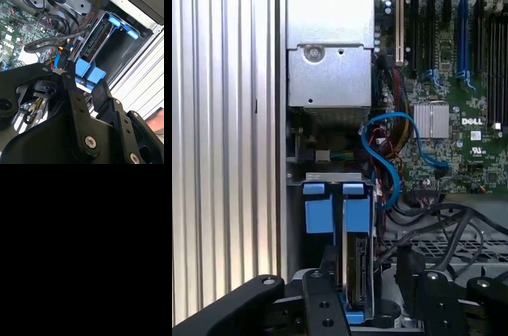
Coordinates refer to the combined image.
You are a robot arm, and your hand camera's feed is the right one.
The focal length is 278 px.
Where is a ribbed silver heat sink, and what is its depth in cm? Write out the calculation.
Location: (431, 120)
Edges: (431, 102), (431, 138)
Size in the image = 138 - 102 = 36 px
Actual size ≈ 4.5 cm
Distance from the camera = focal length · actual size / size in the image = 278 · 4.5 / 36 = 34.8 cm
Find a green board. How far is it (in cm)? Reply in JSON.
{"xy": [485, 140], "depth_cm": 35.4}
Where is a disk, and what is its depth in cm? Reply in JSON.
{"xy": [358, 273], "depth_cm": 22.6}
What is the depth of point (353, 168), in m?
0.30
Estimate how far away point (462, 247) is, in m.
0.33
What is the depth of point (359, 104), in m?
0.21
